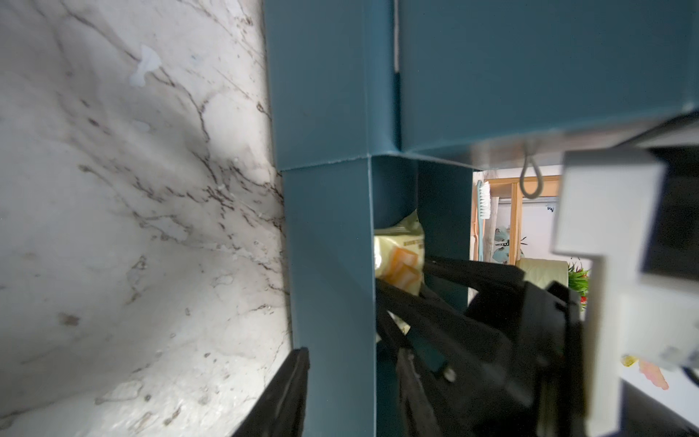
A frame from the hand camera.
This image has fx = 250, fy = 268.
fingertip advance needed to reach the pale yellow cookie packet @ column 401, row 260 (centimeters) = 6.7
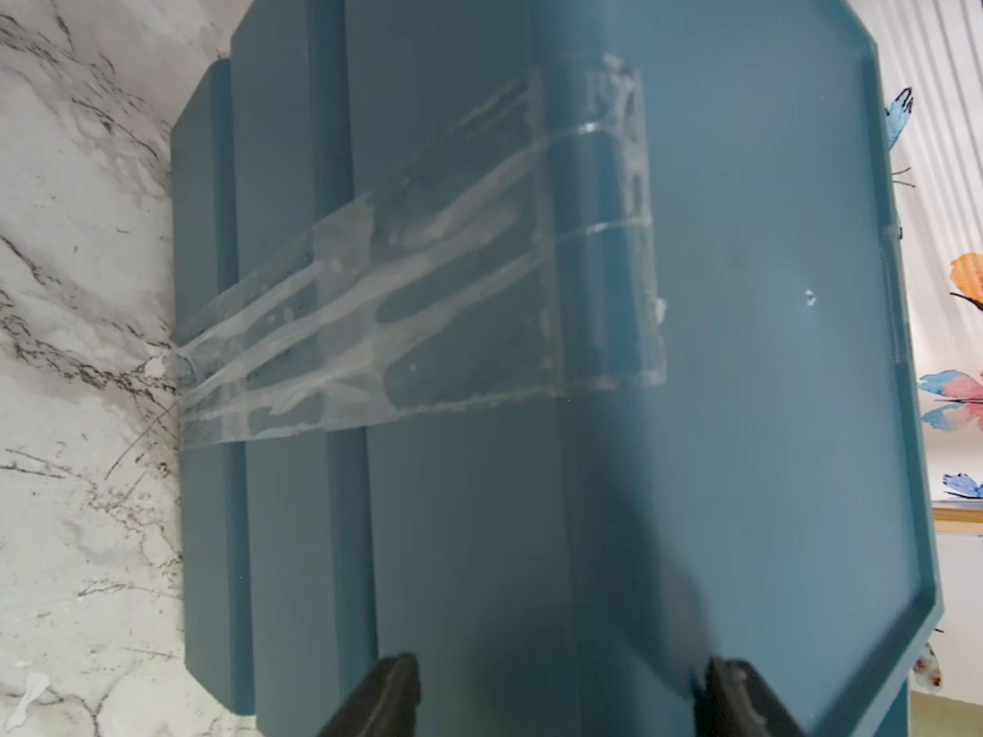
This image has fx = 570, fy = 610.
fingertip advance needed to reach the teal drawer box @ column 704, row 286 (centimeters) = 3.9
